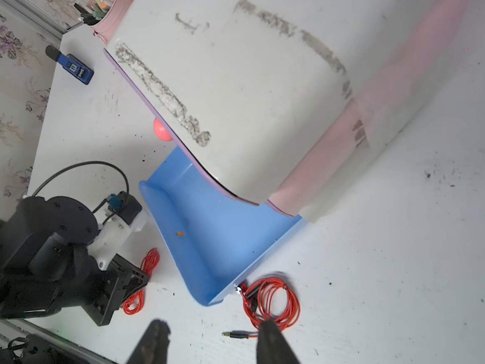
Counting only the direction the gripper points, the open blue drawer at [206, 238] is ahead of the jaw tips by 26.4 cm.
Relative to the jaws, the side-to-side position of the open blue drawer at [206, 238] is 0.2 cm left.
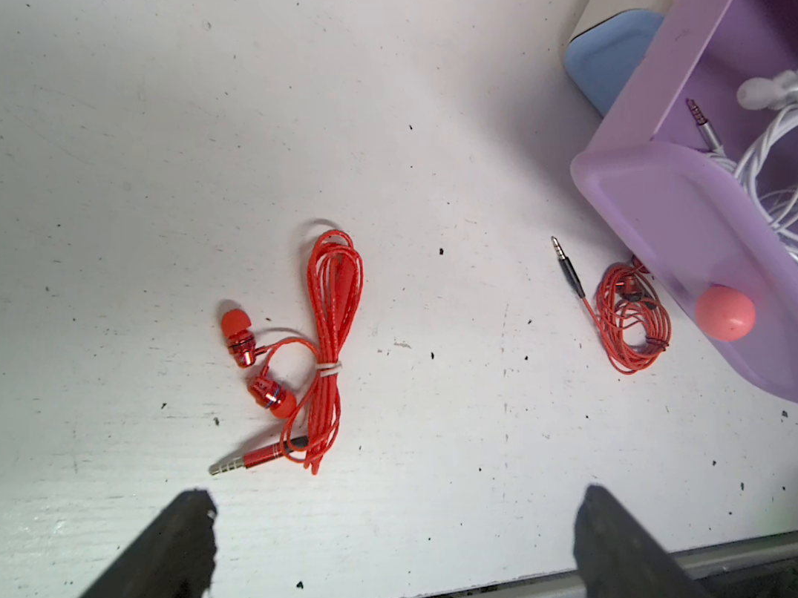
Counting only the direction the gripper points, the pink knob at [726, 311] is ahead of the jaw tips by 12.4 cm.
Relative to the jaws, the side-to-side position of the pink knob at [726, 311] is 15.0 cm right.
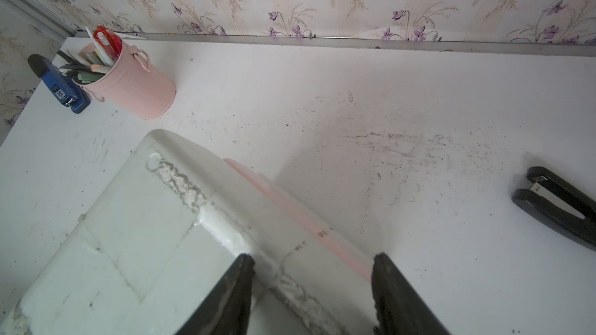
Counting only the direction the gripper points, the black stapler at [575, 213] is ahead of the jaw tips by 13.6 cm.
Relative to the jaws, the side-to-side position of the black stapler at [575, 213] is 30.7 cm right.
